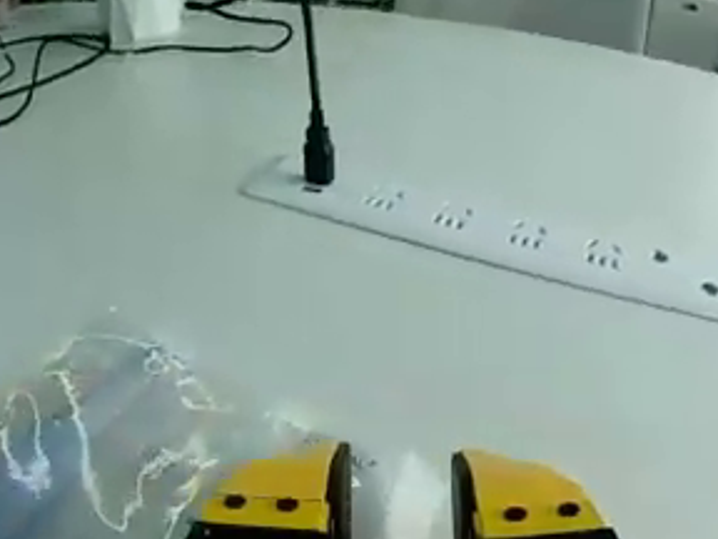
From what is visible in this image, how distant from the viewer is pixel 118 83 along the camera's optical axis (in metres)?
0.499

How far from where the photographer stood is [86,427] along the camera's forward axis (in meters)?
0.167

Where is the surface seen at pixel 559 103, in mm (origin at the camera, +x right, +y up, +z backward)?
(184, 151, -444)

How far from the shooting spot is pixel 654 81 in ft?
1.737

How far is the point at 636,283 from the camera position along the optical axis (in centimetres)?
23.2

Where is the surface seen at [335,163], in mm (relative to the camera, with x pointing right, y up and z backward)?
(-16, 68, -337)

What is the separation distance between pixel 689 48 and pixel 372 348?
2723 mm

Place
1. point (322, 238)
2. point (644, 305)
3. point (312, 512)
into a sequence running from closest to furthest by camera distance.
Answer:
point (312, 512), point (644, 305), point (322, 238)

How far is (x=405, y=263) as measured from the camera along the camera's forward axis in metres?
0.250

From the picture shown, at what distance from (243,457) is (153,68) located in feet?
1.681

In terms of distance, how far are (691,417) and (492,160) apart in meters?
0.223

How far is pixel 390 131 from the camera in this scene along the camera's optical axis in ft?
1.249

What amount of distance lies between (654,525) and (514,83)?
17.84 inches

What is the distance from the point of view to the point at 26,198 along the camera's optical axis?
301 mm

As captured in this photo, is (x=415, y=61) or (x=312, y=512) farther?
(x=415, y=61)

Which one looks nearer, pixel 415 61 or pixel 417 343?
pixel 417 343

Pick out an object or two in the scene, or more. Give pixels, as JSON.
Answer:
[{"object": "clear plastic packet", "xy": [93, 442]}]

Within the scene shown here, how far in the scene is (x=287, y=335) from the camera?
213 millimetres
